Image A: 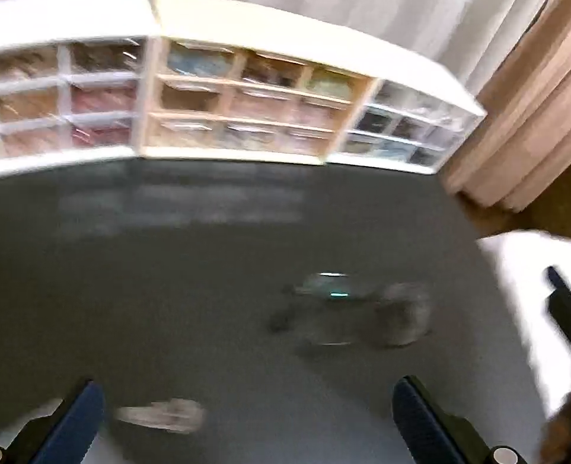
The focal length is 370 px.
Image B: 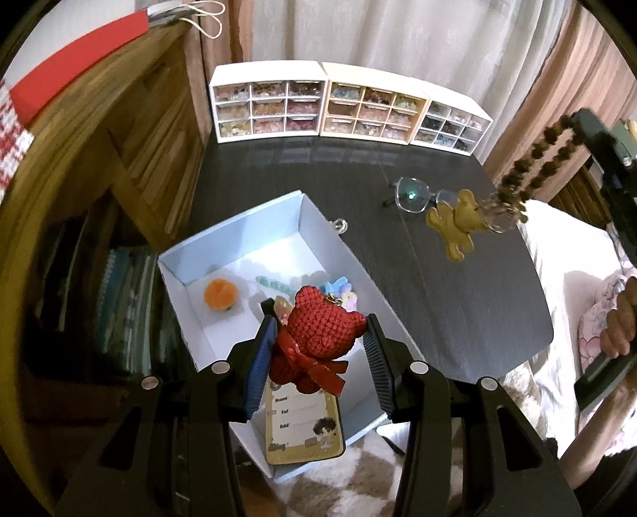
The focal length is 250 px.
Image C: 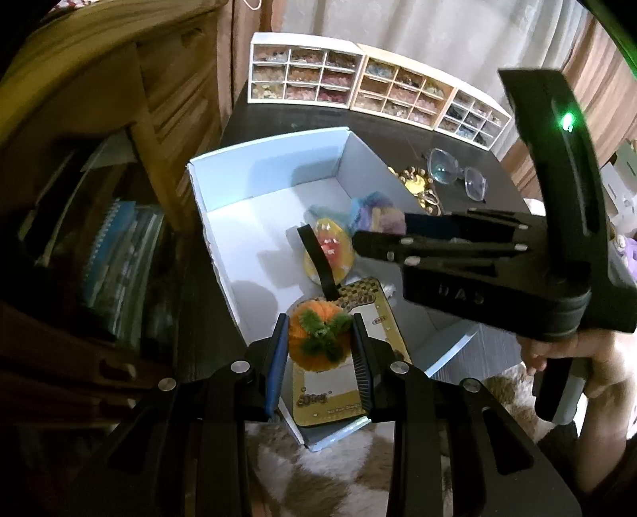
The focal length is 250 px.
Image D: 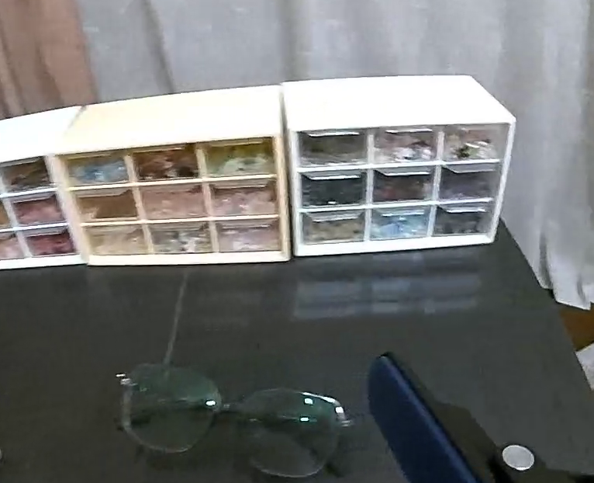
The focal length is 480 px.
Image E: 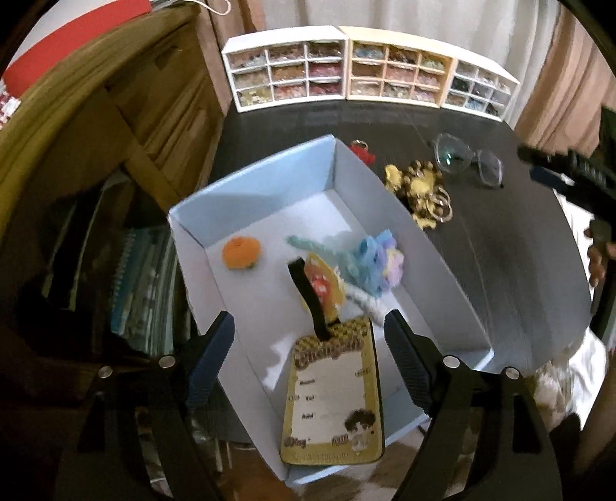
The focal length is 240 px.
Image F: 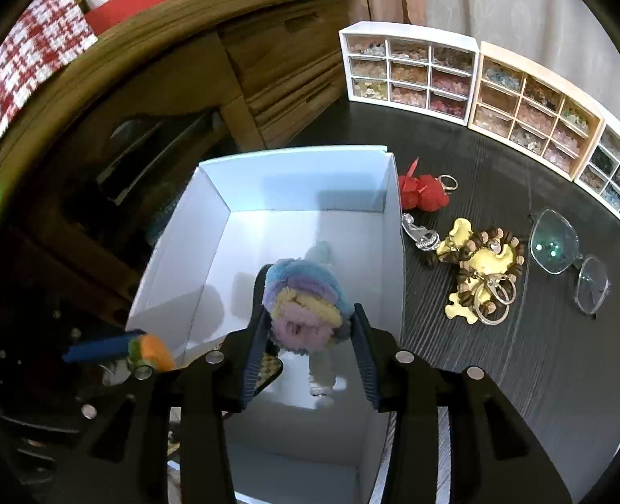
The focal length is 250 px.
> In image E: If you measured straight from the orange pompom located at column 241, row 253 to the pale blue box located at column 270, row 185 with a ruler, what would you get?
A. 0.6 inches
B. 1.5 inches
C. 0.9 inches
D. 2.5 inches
D. 2.5 inches
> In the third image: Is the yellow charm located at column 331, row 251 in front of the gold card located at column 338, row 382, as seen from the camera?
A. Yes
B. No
B. No
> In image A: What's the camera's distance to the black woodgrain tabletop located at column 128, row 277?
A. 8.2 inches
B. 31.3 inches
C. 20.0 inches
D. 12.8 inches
A. 8.2 inches
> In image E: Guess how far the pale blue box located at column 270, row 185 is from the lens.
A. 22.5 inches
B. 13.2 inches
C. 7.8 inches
C. 7.8 inches
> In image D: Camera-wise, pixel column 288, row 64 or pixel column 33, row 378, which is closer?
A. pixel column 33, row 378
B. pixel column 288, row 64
A. pixel column 33, row 378
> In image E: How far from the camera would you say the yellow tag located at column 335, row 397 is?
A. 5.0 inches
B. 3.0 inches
A. 5.0 inches
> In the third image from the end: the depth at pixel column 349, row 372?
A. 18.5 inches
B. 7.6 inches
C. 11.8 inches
C. 11.8 inches
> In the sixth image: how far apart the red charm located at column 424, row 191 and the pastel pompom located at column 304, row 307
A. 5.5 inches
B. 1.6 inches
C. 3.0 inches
A. 5.5 inches
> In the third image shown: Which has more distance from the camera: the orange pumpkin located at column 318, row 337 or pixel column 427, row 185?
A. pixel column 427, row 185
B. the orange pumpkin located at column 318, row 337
A. pixel column 427, row 185
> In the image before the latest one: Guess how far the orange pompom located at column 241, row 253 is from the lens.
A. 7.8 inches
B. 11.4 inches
A. 7.8 inches
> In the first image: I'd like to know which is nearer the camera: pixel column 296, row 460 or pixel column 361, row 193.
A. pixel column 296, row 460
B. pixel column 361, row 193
A. pixel column 296, row 460
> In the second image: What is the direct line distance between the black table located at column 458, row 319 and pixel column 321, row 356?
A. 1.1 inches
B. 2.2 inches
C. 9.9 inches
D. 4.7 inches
C. 9.9 inches
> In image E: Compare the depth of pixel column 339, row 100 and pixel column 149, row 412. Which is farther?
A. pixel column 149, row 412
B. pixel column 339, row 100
B. pixel column 339, row 100
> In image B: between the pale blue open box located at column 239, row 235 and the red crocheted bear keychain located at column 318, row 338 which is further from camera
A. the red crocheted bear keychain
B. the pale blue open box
B. the pale blue open box
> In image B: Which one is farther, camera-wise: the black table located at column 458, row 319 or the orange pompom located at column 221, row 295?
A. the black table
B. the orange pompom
A. the black table
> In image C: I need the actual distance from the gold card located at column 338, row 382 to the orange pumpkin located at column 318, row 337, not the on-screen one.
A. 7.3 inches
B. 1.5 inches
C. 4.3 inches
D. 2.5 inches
B. 1.5 inches
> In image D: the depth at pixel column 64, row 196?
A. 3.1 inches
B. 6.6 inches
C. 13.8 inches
C. 13.8 inches
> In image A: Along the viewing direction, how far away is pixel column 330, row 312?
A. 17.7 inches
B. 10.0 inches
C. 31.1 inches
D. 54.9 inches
B. 10.0 inches
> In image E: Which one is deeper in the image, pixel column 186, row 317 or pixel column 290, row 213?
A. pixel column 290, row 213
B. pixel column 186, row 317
B. pixel column 186, row 317
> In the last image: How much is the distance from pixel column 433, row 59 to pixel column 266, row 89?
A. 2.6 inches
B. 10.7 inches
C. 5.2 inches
B. 10.7 inches
